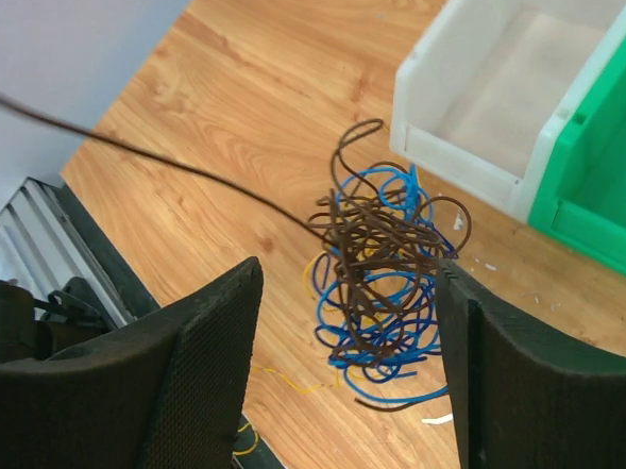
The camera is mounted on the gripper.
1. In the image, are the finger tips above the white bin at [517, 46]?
No.
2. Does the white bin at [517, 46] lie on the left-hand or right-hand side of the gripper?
Right.
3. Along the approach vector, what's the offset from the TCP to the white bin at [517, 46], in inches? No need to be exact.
About 11 inches, forward only.
